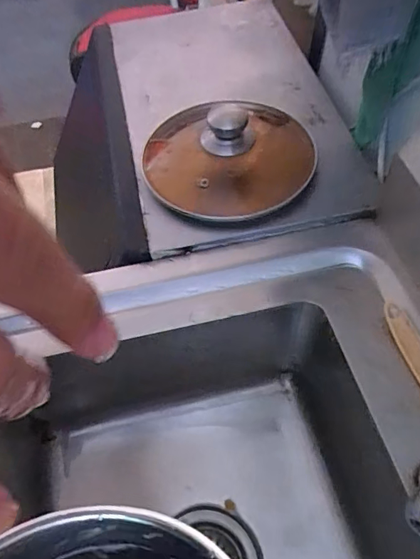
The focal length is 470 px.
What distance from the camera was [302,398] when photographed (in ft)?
1.761

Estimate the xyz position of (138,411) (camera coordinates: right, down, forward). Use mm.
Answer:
(-83, 153, 534)

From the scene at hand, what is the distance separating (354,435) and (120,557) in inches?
12.41

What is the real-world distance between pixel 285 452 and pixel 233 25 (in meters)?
0.565

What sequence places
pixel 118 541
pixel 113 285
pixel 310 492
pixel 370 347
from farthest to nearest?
pixel 310 492, pixel 113 285, pixel 370 347, pixel 118 541

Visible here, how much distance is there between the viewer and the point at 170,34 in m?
0.666

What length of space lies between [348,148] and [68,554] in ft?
1.507

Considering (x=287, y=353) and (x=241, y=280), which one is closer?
(x=241, y=280)

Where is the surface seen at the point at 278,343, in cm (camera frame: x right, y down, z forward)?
(7.0, 6.7, 48.7)

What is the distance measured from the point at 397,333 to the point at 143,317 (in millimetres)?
223

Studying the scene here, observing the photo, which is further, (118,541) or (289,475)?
(289,475)

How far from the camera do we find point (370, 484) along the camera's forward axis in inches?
19.12

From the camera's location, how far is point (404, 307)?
41.8 centimetres

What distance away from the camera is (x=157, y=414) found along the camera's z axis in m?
0.541

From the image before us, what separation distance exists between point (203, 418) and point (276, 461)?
0.311 ft

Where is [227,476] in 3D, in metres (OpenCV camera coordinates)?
(0.020, 0.221, 0.519)

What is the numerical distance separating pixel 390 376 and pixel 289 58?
41.7 cm

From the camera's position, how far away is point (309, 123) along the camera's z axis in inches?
21.31

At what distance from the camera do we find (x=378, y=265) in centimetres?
44.6

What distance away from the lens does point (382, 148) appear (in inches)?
18.50

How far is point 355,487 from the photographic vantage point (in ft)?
1.611

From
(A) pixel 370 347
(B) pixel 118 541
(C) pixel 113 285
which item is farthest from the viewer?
(C) pixel 113 285
